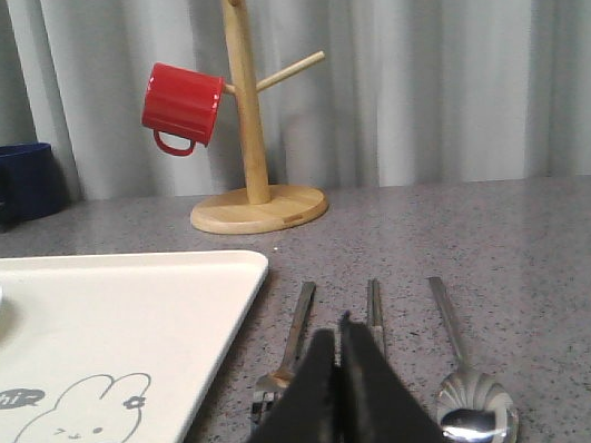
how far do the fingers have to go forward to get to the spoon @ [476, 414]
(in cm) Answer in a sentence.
Looking down the gripper's axis, the fingertips are behind the spoon @ [476, 414] by 10.7 cm.

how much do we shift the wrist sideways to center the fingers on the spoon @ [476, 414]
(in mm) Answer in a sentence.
The side-to-side move that centers the gripper on the spoon @ [476, 414] is 62 mm right.

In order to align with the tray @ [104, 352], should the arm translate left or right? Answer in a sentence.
With respect to the fingers, the tray @ [104, 352] is located on the left.

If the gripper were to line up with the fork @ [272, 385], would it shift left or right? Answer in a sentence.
In this image, the fork @ [272, 385] sits on the gripper's left.

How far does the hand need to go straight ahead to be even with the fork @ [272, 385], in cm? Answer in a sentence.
Only counting the approach direction, the fork @ [272, 385] is forward of the fingertip plane by 13.1 cm.

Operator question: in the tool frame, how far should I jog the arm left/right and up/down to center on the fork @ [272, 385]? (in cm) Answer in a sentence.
The sideways and vertical offset from the gripper's axis to the fork @ [272, 385] is 3.4 cm left and 10.5 cm down.

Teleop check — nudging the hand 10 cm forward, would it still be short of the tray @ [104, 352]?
yes

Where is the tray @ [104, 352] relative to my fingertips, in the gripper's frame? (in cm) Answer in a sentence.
The TCP reaches the tray @ [104, 352] after a tool-frame translation of 14.7 cm left, 12.9 cm down and 19.5 cm forward.

